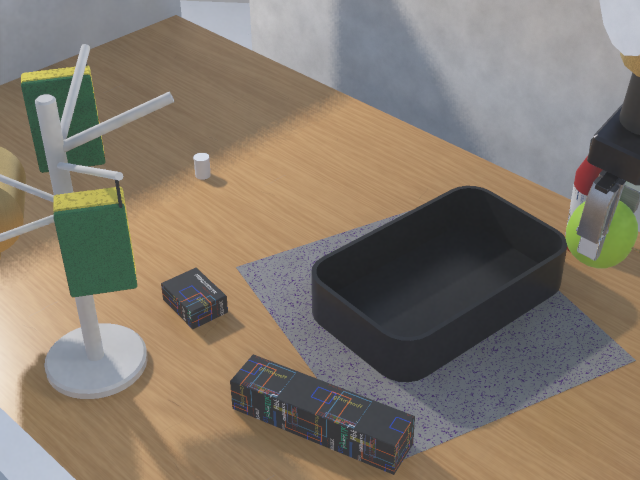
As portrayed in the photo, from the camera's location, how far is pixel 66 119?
983 mm

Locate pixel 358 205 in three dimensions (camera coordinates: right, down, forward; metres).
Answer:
(0.051, -0.046, 1.363)

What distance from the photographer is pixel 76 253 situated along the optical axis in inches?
32.77

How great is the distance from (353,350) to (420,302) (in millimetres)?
113

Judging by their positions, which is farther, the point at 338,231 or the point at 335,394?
the point at 338,231

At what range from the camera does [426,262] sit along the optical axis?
1.259 metres

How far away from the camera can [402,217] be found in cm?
123.6

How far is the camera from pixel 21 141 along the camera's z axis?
150.1 cm

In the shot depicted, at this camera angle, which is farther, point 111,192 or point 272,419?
point 272,419

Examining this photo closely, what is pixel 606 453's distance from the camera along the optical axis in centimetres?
102.0

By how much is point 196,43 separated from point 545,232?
0.781 m

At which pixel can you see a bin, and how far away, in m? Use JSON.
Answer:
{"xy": [436, 281], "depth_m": 1.229}

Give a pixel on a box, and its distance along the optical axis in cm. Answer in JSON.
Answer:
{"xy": [194, 298], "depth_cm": 117.4}

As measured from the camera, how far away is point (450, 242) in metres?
1.290

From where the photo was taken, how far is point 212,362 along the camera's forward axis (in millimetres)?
1129

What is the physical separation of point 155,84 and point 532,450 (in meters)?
0.897

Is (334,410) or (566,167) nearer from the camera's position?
(334,410)

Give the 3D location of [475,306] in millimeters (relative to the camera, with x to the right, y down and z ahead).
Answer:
(167, 72, 1105)

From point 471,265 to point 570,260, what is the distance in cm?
12.4
